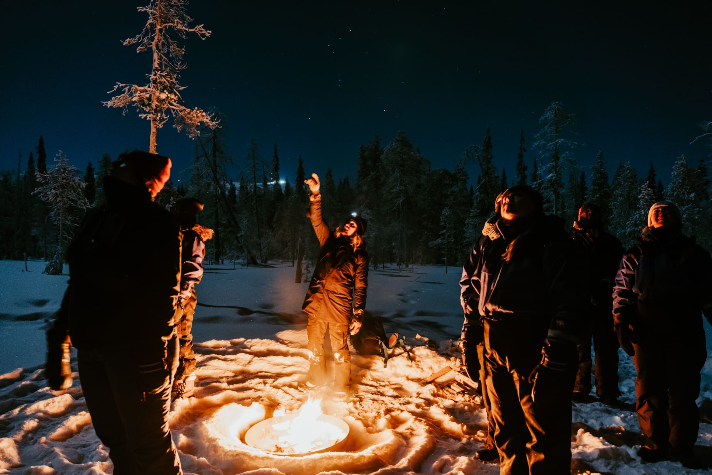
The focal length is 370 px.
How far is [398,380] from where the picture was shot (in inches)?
229

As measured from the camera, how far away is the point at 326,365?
19.5ft

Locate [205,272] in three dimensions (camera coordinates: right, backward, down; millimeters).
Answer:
(-9518, -23224, 2203)

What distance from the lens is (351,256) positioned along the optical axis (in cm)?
529

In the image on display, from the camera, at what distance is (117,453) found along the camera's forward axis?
233 centimetres

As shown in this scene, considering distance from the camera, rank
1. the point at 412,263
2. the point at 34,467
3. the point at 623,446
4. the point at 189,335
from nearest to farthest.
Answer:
the point at 34,467
the point at 623,446
the point at 189,335
the point at 412,263

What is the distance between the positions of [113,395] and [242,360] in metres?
4.45

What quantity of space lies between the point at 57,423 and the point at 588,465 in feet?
17.8

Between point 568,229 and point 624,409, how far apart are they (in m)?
41.6

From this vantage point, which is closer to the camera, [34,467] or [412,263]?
[34,467]

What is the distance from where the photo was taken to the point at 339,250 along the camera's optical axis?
206 inches

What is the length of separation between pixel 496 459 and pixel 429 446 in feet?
2.06

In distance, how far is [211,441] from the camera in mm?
3600

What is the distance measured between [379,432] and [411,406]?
2.73 ft

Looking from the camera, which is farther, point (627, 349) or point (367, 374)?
point (367, 374)

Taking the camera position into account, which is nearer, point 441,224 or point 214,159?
point 214,159

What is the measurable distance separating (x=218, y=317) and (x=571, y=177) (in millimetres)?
38634

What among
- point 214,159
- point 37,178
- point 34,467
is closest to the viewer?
point 34,467

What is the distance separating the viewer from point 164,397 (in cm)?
224

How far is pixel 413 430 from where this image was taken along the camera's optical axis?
413cm

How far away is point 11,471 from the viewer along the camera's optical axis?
9.85 feet

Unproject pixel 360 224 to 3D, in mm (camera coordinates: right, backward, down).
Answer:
(57, -5350, -186)

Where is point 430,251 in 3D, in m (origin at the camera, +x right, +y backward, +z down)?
(8.76, -43.51, 1.71)
